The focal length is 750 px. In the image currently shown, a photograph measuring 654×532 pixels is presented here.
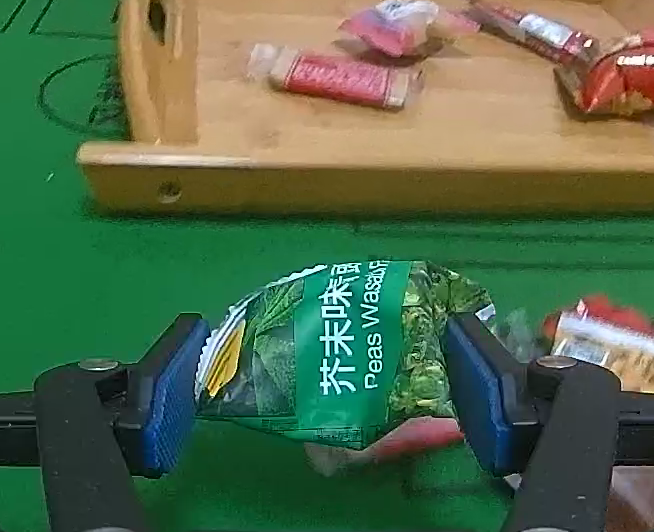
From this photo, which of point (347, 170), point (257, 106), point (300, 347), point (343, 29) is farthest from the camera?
point (343, 29)

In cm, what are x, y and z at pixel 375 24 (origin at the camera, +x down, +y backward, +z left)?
(-12.1, -36.3, -2.5)

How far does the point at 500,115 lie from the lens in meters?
0.346

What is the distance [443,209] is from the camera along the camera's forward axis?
0.287 meters

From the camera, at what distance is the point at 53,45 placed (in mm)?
361

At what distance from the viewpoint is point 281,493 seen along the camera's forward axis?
19.1 cm

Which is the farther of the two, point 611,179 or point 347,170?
point 611,179

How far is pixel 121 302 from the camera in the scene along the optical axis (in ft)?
0.772

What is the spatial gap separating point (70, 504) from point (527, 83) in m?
0.353

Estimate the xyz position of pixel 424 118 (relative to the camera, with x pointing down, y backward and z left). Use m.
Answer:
(-0.067, -0.334, -0.044)

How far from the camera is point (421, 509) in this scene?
0.191 meters

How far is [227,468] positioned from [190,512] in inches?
0.67

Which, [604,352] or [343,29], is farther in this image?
[343,29]

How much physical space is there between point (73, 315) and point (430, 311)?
128 mm

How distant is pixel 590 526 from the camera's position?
0.067 metres

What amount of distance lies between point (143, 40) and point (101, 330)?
13.0cm

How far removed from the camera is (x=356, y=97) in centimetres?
32.9

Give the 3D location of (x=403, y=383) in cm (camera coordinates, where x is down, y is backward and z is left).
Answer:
(2.3, -14.3, -1.5)

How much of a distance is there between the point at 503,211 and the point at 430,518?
144 millimetres

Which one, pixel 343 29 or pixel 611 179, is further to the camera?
pixel 343 29

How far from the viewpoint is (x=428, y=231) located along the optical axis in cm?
28.4

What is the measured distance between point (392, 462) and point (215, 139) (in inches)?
6.09

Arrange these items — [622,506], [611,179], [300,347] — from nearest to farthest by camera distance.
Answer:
[300,347]
[622,506]
[611,179]
